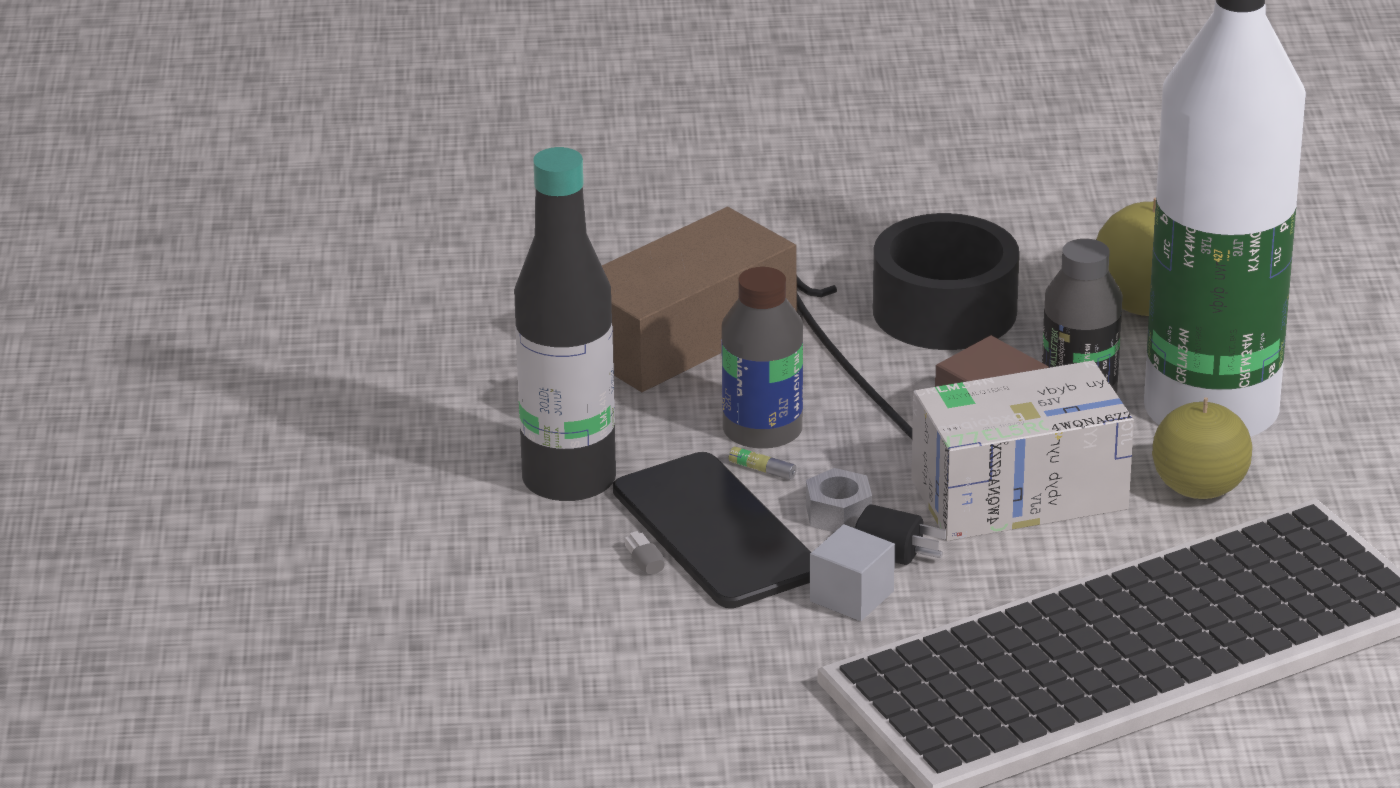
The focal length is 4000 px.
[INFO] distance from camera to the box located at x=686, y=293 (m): 2.62
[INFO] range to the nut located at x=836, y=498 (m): 2.52
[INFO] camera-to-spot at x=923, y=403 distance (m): 2.49
